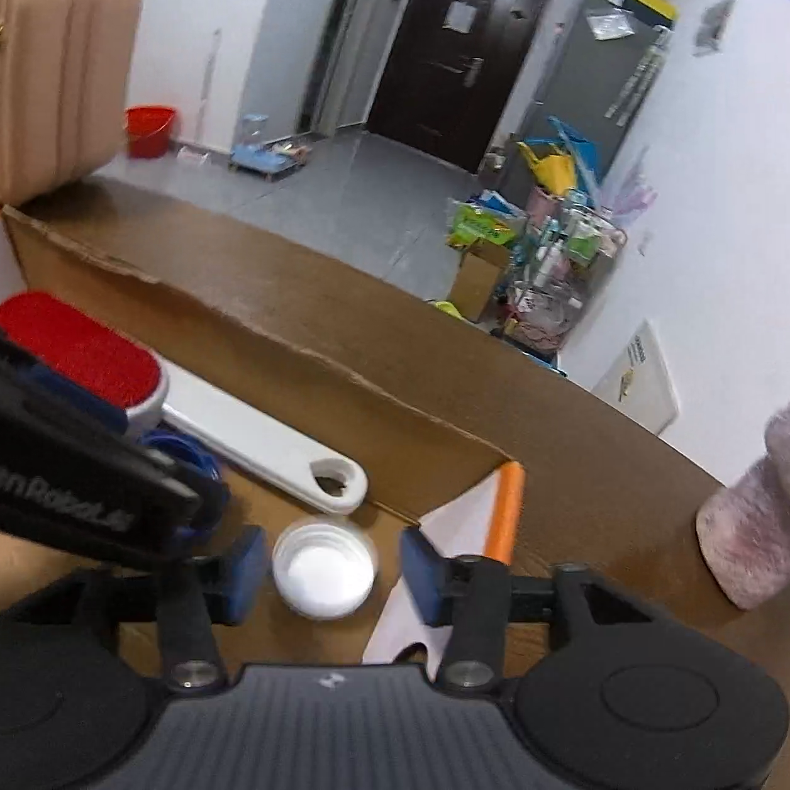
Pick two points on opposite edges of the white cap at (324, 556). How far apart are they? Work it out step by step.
Actual size ≈ 4.2 cm
Edge pixels: (324, 519), (324, 620)
Size in pixels = 620 - 519 = 101 px
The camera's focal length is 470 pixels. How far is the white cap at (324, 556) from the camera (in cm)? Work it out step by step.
Distance from the camera = focal length × actual size / size in pixels = 470 × 4.2 / 101 = 19.5 cm
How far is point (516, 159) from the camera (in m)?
2.224
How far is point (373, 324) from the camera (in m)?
0.344
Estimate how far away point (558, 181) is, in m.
1.849
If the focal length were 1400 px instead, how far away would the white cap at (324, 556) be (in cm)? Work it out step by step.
Distance from the camera = focal length × actual size / size in pixels = 1400 × 4.2 / 101 = 58.2 cm
